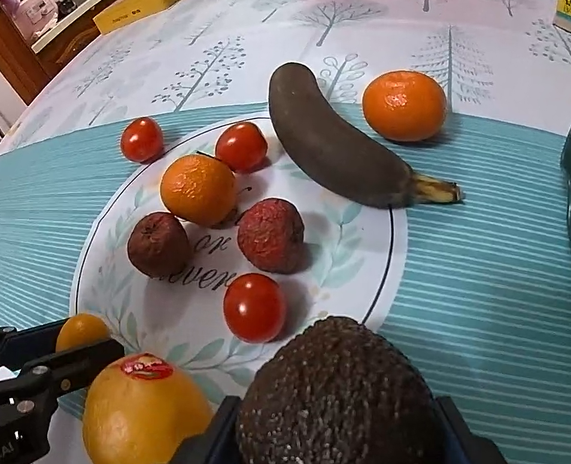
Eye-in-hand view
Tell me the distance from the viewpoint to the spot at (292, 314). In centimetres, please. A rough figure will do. Around 16 cm.
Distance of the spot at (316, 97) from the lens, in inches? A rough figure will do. 8 in or so.
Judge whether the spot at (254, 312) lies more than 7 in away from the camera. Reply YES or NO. NO
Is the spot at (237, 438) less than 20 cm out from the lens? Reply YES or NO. YES
